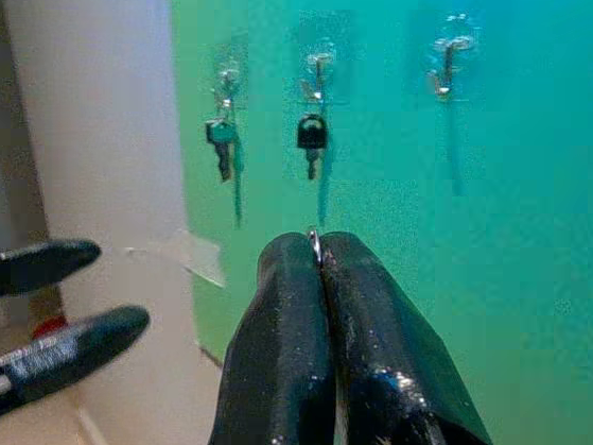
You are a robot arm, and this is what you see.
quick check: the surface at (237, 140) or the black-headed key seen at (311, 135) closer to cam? The black-headed key seen at (311, 135) is closer.
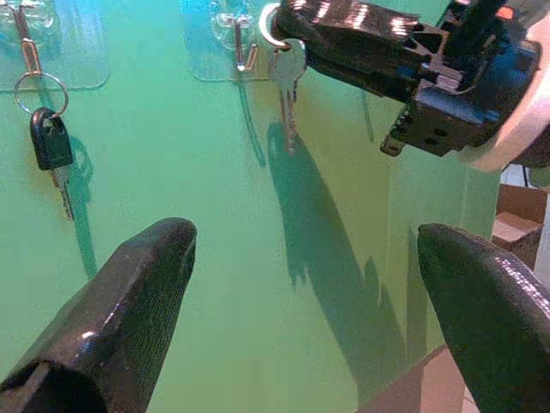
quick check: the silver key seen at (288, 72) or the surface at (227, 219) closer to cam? The silver key seen at (288, 72) is closer.
